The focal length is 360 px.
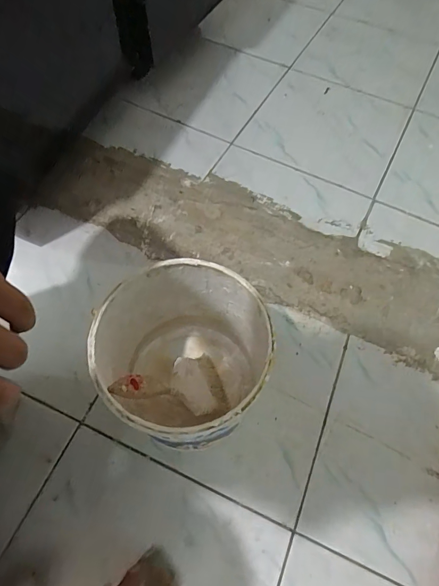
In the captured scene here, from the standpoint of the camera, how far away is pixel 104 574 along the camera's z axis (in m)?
0.400

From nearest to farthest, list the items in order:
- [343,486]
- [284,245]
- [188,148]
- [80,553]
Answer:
[80,553] → [343,486] → [284,245] → [188,148]

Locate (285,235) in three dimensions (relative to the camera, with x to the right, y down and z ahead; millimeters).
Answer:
(115, -100, 627)

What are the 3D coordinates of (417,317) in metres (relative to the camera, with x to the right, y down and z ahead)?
(0.308, 0.037, 0.564)

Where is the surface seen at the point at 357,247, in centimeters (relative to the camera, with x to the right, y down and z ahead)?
(24.0, -7.8, 62.5)

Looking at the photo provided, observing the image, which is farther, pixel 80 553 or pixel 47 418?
pixel 47 418

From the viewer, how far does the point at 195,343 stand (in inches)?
21.07

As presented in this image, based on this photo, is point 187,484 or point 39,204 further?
point 39,204

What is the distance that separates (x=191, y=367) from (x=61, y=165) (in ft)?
1.670

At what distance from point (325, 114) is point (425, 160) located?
0.223m

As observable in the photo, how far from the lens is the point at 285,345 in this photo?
0.546 metres

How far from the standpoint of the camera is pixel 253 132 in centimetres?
74.4

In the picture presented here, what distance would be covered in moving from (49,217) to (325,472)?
0.605 m

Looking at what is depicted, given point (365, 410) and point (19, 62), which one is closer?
point (365, 410)

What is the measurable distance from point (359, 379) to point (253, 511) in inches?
9.01

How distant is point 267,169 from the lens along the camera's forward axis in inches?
27.80

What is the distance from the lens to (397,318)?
0.566 metres

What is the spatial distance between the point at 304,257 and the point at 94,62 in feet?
1.929

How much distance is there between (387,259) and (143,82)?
0.667m

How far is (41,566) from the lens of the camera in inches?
15.66

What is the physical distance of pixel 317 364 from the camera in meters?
0.533

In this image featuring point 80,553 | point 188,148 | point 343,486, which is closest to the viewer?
point 80,553

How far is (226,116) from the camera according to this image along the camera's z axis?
88.2cm
